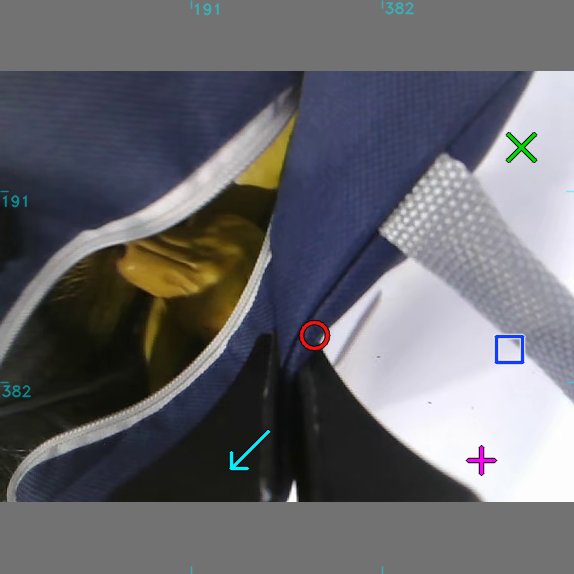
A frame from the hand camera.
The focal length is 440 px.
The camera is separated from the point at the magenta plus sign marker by 0.34 m.
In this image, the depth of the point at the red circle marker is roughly 0.11 m.
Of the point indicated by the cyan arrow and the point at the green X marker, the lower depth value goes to the point indicated by the cyan arrow.
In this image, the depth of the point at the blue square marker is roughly 0.34 m.
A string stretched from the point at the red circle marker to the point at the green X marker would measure 0.31 m.
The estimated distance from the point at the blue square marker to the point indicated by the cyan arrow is 0.33 m.
